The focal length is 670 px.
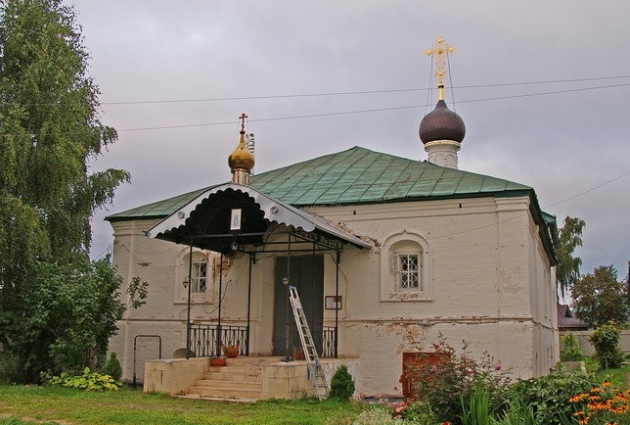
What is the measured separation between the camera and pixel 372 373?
14469 mm

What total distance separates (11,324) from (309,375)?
707cm

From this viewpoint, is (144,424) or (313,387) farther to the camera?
(313,387)

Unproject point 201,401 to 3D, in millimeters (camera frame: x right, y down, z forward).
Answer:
(-1985, 3283, 11731)

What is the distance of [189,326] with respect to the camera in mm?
13520

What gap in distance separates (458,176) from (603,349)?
36.2 feet

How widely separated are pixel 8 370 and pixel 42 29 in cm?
806

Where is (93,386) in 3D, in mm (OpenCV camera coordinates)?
(-4419, 3466, 13498)

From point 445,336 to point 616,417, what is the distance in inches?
280

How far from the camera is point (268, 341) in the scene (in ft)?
51.9

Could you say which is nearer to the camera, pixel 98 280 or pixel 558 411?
pixel 558 411

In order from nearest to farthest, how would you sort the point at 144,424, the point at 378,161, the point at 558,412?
1. the point at 558,412
2. the point at 144,424
3. the point at 378,161

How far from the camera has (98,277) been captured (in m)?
14.9

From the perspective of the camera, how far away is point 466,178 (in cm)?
1506

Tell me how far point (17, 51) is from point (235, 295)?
7.72 meters

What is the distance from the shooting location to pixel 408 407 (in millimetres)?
8652

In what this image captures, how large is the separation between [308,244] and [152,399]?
537 cm

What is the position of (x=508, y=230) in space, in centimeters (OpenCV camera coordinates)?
(402, 38, 1386)

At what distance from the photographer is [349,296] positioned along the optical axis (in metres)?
15.0

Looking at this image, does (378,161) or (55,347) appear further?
(378,161)

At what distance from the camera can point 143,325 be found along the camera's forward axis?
1677 centimetres

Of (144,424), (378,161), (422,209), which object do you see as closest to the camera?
(144,424)

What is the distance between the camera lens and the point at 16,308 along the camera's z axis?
15.6 metres
